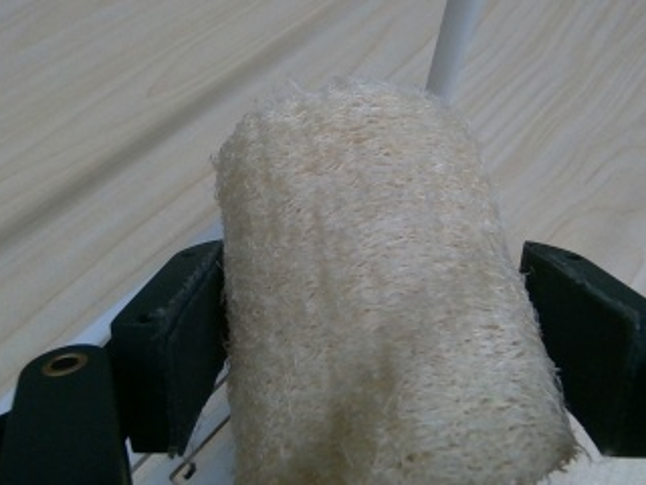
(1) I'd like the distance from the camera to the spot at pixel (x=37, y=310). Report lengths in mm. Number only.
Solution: 143
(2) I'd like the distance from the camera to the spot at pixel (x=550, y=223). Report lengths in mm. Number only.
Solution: 158
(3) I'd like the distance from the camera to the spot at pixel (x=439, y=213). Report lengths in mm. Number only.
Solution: 64
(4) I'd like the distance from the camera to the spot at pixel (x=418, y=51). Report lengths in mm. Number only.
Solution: 202
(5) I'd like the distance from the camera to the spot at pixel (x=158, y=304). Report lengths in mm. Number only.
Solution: 70
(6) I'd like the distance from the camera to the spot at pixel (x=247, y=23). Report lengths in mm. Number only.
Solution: 211
